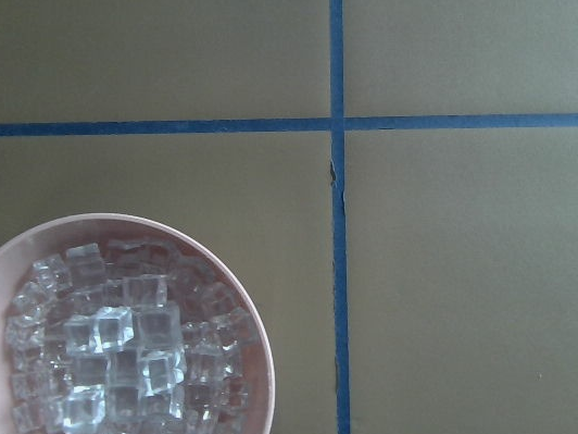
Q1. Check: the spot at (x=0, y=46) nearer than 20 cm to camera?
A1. no

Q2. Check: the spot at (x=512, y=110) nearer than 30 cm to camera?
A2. no

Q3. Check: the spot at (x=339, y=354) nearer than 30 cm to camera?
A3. no

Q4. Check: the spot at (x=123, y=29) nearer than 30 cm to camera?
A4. no

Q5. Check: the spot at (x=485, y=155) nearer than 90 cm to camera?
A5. yes

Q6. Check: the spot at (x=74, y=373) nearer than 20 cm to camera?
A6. no

